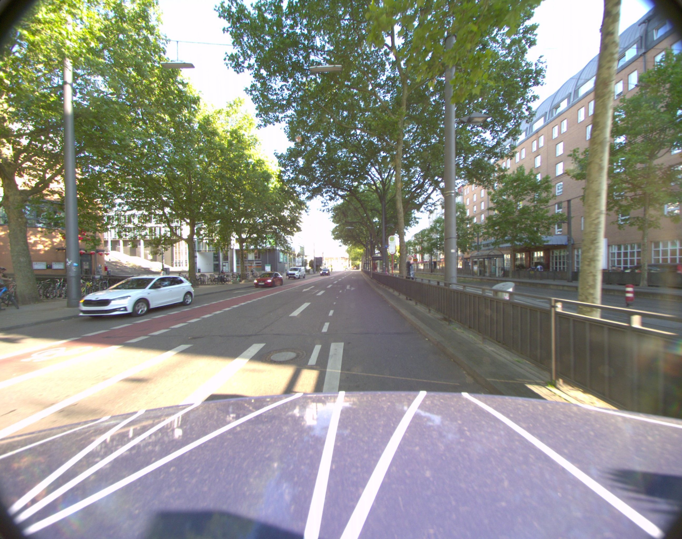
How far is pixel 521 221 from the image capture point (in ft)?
76.3

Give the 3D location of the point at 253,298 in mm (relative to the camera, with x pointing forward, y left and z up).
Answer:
(14497, 5388, -1560)

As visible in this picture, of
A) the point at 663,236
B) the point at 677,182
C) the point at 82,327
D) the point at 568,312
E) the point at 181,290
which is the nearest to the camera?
the point at 82,327

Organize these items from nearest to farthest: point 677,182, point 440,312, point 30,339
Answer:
point 440,312 → point 30,339 → point 677,182

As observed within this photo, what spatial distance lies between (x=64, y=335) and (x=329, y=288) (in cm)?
1455

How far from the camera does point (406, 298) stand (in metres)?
9.74

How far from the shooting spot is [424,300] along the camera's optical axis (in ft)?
23.9

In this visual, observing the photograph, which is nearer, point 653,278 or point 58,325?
point 58,325

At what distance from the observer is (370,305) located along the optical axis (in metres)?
10.5

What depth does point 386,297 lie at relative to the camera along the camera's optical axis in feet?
37.6

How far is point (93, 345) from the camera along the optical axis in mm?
5737

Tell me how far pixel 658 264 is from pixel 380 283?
27.8 m

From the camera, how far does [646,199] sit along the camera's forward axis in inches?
511

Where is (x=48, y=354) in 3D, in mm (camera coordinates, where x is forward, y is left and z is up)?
(5191, 6374, -1780)

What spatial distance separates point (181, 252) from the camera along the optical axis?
205 feet

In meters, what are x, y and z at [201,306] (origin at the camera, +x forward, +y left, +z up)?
(11.55, 6.76, -1.66)

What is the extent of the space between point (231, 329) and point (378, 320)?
4.34 meters

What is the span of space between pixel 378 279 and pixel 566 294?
11.7 meters

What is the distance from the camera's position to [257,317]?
8.54m

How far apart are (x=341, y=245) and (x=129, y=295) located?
3726 cm

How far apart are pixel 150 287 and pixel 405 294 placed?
10.0 metres

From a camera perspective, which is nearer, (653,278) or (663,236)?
(653,278)

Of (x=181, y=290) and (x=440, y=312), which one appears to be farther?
(x=181, y=290)
